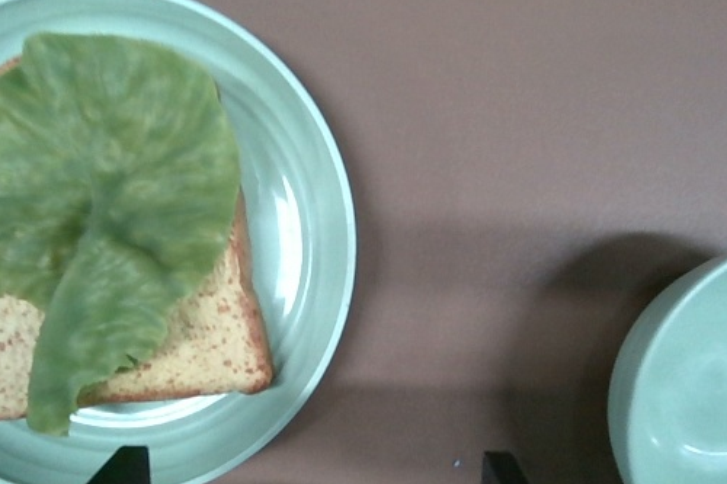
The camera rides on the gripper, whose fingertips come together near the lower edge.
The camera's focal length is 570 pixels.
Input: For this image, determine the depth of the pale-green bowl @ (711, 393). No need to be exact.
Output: Approximately 0.23 m.
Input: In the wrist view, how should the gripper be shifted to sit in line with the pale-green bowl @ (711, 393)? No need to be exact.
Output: Adjust 0.16 m right and 0.01 m up.
